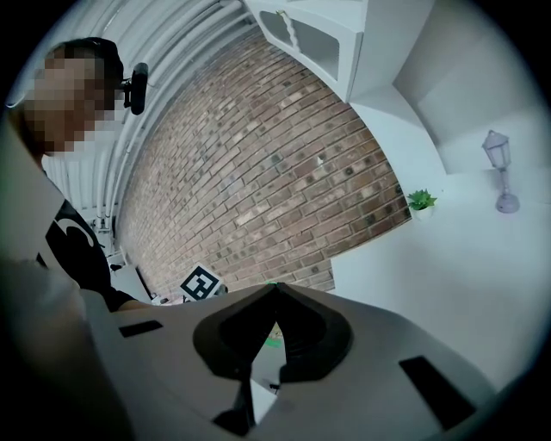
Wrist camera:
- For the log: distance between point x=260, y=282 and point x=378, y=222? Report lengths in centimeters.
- 72.2 cm
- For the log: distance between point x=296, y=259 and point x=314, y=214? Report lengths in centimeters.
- 25.1 cm
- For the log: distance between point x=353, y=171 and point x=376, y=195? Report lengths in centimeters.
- 15.0 cm
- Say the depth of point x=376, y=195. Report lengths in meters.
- 0.497 m
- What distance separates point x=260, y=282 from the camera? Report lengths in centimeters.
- 75.1 cm
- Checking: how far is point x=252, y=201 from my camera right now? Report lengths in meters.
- 0.681 m
